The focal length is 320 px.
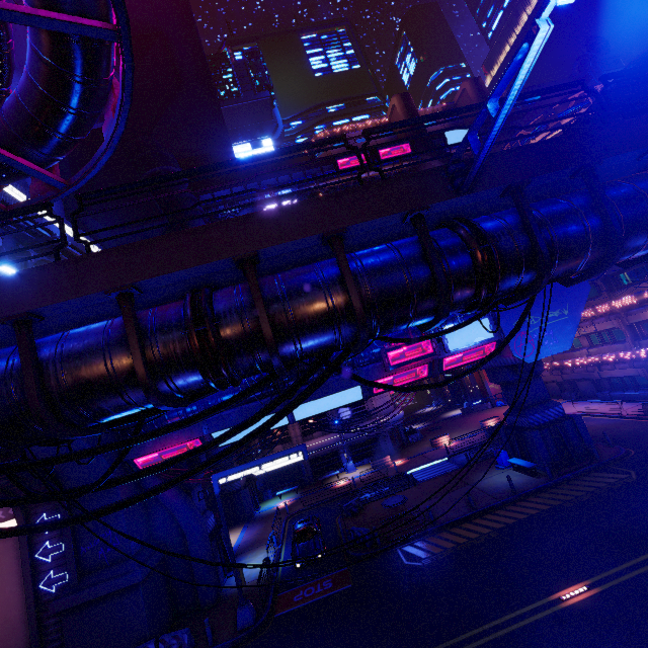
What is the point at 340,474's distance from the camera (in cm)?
3794

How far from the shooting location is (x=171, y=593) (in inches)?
750

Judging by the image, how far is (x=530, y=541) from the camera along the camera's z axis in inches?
623

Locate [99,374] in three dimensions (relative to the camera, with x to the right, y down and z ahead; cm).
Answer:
(-345, 77, 498)

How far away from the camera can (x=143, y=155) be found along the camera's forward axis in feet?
147

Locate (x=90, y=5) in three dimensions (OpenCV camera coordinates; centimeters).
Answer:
(-397, -542, 551)

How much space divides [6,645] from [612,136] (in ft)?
102

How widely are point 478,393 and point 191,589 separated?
44.1 metres

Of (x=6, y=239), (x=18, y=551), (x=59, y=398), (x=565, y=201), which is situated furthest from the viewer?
(x=6, y=239)

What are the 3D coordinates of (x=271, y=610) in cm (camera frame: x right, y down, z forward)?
(-273, 1498, 1697)

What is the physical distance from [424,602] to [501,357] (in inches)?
599

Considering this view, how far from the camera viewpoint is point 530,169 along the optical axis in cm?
580

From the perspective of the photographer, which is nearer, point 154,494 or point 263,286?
point 263,286

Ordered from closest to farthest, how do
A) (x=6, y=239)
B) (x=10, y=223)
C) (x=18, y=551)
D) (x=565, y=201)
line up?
1. (x=10, y=223)
2. (x=565, y=201)
3. (x=18, y=551)
4. (x=6, y=239)

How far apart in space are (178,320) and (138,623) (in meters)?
19.9

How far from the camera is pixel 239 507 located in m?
32.8

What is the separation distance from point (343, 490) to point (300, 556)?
1279cm

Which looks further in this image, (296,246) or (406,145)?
(406,145)

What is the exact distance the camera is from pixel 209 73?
5988cm

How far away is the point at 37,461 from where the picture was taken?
604 centimetres

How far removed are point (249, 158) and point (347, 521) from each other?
84.8 ft

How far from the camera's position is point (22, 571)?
16.6 metres

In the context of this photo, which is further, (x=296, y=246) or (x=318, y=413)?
(x=318, y=413)
